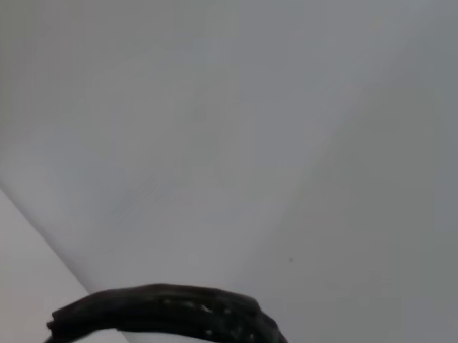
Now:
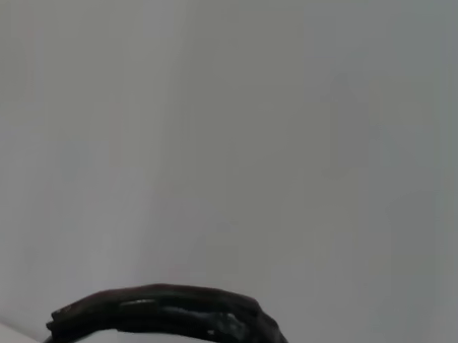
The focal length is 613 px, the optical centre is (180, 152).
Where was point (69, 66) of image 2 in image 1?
[242, 39]
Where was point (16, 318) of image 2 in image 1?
[82, 264]
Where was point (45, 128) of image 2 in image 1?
[188, 91]
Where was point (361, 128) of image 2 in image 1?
out of view
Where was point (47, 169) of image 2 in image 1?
[173, 134]
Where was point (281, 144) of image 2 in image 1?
out of view
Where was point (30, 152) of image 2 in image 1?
[163, 109]
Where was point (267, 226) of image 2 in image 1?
[402, 312]
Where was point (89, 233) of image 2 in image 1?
[192, 220]
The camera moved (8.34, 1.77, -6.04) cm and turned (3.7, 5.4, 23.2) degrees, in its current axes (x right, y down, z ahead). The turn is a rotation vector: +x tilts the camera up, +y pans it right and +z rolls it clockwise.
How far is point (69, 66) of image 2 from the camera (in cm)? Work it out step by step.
In image 1: (242, 39)
Lens distortion: small
Corrected for the turn = (242, 39) rotated by (-3.7, -5.4, -23.2) degrees = (144, 75)
Shift in x = 144 - 69 = 75 px
Pixels from centre = 144 - 180 = -36 px
Depth = (focal length × move right - pixels from centre × move ahead) / shift = (613 × 8.34 - (-36) × (-6.04)) / 75 = (5112.42 - 217.44) / 75 = 4894.98 / 75 = 65.3 cm
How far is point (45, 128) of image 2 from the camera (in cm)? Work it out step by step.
In image 1: (188, 91)
Lens distortion: small
Corrected for the turn = (188, 91) rotated by (-3.7, -5.4, -23.2) degrees = (115, 143)
Shift in x = 115 - 45 = 70 px
Pixels from centre = 115 - 180 = -65 px
Depth = (focal length × move right - pixels from centre × move ahead) / shift = (613 × 8.34 - (-65) × (-6.04)) / 70 = (5112.42 - 392.6) / 70 = 4719.82 / 70 = 67.4 cm
